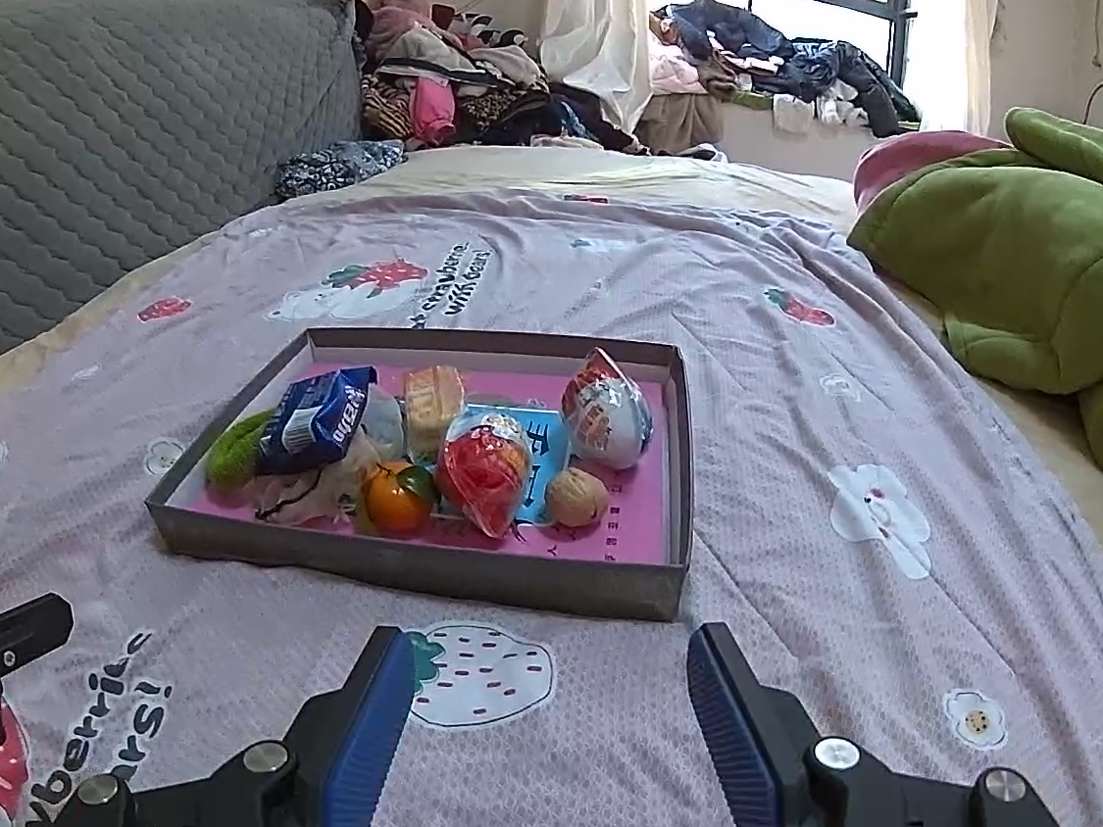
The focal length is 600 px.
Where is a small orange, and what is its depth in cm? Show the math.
Pixel: (400, 493)
Opposite edges: (363, 498), (433, 498)
Apparent size = 433 − 363 = 70 px
Physical size ≈ 3.6 cm
Depth = focal length × physical size / apparent size = 600 × 3.6 / 70 = 30.9 cm
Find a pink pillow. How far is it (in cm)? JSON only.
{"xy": [906, 153], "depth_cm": 62.3}
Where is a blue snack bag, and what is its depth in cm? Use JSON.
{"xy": [318, 413], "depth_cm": 30.2}
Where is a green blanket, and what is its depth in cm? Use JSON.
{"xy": [1027, 228], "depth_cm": 42.9}
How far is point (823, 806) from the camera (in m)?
0.067
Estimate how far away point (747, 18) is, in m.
2.262
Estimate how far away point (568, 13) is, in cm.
186.3
